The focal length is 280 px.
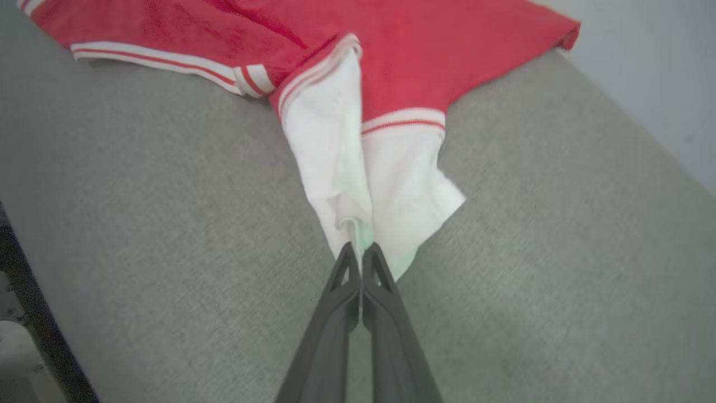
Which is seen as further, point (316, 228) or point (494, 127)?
point (494, 127)

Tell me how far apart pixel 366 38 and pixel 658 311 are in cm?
27.6

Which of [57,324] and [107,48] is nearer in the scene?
[57,324]

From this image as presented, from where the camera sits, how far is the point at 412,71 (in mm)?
188

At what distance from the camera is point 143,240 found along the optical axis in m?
0.15

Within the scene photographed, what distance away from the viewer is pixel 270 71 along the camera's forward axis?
0.543 ft

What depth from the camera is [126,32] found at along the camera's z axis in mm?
196

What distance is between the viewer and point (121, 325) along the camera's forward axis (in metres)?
0.14

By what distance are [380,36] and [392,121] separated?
0.07 meters

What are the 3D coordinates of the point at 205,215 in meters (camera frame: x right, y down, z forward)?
(-0.088, 0.009, 0.161)

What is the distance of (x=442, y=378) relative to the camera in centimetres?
14.4

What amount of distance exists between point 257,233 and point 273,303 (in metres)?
0.04

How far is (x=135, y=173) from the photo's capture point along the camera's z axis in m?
0.17

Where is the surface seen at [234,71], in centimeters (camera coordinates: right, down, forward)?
(-7.8, -8.2, 17.5)

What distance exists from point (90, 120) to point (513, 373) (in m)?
0.30

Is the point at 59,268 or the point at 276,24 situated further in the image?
the point at 276,24

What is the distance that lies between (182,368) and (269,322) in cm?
4.8

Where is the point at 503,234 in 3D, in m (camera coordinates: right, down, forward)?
(0.095, 0.022, 0.177)

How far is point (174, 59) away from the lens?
191mm

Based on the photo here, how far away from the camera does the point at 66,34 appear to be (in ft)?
0.62

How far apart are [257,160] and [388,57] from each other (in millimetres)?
113
